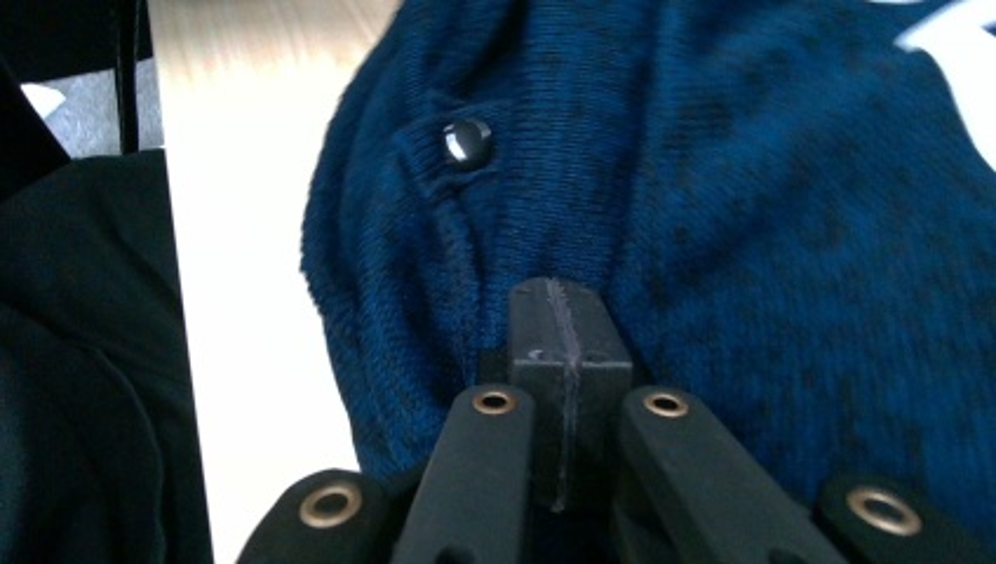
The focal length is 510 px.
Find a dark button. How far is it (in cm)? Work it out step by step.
Location: (466, 142)
Endpoints: (444, 147), (488, 142)
Span in pixels = √((488 - 444)² + (147 - 142)²) = 44 px
Real span ≈ 1.1 cm
Depth = focal length · real span / span in pixels = 510 · 1.1 / 44 = 12.8 cm
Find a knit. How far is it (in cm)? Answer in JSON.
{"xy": [762, 177], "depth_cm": 11.4}
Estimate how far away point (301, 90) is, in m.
0.185
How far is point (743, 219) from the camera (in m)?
0.109
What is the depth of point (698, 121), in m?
0.126
